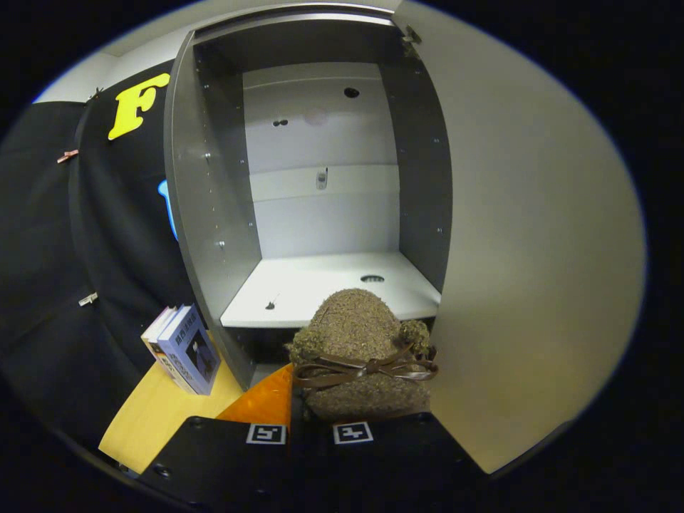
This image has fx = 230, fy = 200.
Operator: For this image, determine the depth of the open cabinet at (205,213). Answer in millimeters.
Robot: Somewhere near 285 millimeters.
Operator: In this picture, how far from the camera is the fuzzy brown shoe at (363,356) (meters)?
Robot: 0.113 meters, roughly.
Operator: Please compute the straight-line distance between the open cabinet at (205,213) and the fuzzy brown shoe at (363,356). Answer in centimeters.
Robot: Around 29.8 centimeters.
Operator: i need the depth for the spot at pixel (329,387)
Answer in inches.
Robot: I'd estimate 3.7 inches.
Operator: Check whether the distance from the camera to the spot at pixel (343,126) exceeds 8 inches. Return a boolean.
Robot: True
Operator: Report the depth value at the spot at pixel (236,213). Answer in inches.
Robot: About 15.7 inches.
